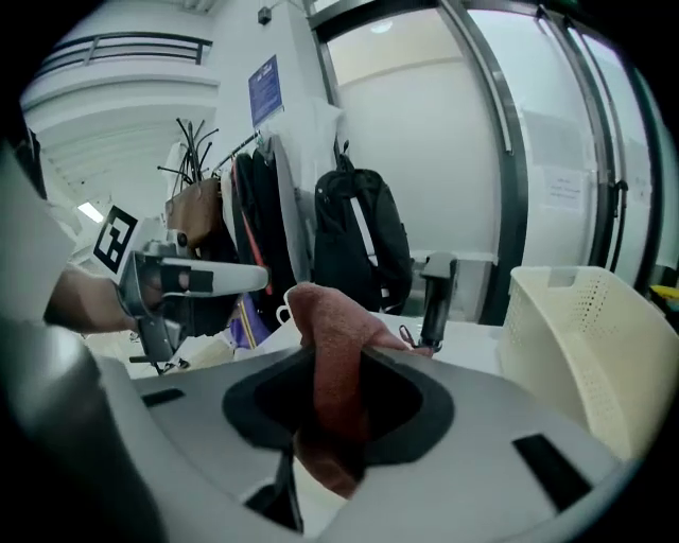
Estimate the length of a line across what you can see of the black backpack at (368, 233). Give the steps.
True size ≈ 28.2 cm
Opposite edges: (317, 232), (406, 234)
Apparent size = √((406 − 317)² + (234 − 232)²) = 89 px
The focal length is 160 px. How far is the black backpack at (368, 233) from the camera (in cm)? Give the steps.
Depth = focal length × true size ÷ apparent size = 160 × 28.2 ÷ 89 = 50.7 cm
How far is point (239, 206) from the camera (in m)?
0.59
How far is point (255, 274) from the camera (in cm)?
15.2
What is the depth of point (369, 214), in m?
0.51
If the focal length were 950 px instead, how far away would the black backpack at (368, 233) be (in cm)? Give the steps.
Depth = focal length × true size ÷ apparent size = 950 × 28.2 ÷ 89 = 301.0 cm
